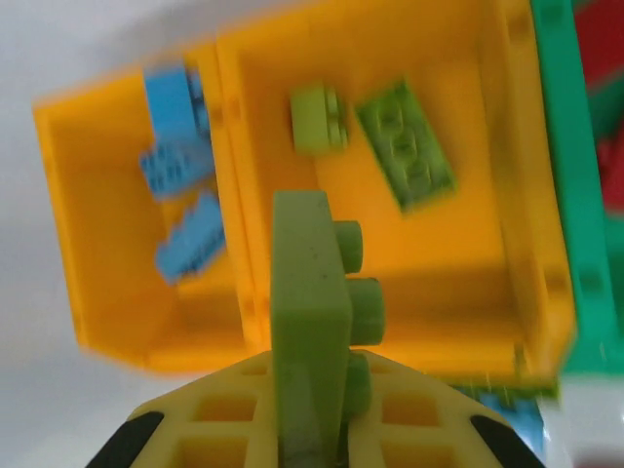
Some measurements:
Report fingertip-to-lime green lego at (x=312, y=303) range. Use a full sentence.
Distance from the claw tips to the lime green lego at (x=312, y=303) is estimated at 5.0 cm.
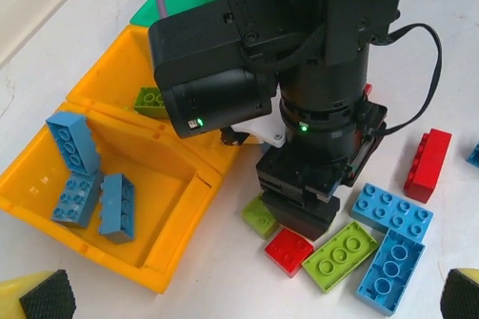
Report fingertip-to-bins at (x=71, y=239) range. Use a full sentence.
Distance from the claw tips to the bins at (x=71, y=239) is estimated at 25.8 cm.
